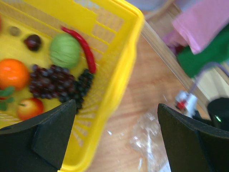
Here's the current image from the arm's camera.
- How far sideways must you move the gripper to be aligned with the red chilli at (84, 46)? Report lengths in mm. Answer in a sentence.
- The left-right offset of the red chilli at (84, 46) with respect to the end effector is 98 mm to the left.
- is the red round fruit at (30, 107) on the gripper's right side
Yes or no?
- no
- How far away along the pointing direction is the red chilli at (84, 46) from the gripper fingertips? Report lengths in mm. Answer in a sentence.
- Only counting the approach direction, the red chilli at (84, 46) is forward of the fingertip plane by 263 mm.
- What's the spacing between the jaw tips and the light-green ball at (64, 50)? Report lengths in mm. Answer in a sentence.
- The gap between the jaw tips and the light-green ball at (64, 50) is about 273 mm.
